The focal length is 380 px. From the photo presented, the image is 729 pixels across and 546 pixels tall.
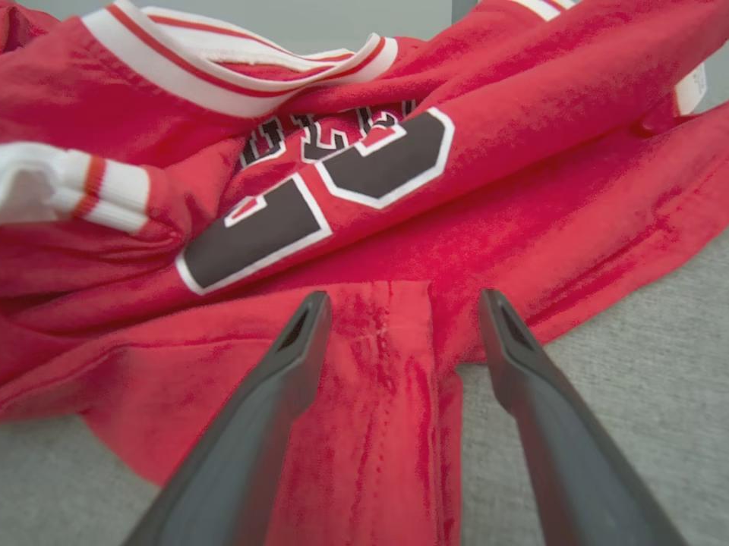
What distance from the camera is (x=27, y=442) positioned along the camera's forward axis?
0.12m

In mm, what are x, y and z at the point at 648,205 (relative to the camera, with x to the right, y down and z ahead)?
(105, -25, 130)

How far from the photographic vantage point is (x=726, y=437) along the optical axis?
9.0 centimetres

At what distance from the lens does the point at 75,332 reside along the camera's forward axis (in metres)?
0.13

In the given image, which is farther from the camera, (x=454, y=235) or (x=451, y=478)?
(x=454, y=235)

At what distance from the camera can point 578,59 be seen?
0.12m

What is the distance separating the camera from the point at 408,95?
17.8cm

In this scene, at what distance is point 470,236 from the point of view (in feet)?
0.45

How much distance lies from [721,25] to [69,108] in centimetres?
23.6

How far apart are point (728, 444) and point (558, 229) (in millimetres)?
78

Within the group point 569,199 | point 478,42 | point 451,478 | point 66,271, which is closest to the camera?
point 451,478

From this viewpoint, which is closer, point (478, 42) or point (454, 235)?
point (454, 235)

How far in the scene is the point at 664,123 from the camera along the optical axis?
0.508 feet

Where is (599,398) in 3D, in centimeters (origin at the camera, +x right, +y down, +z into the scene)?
(6.7, 3.6, 10.1)

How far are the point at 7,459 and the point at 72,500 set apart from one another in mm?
31

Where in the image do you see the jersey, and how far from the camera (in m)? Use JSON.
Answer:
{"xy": [390, 190], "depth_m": 0.119}

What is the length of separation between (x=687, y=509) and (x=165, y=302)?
0.15 meters

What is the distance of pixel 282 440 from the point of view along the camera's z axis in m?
0.08
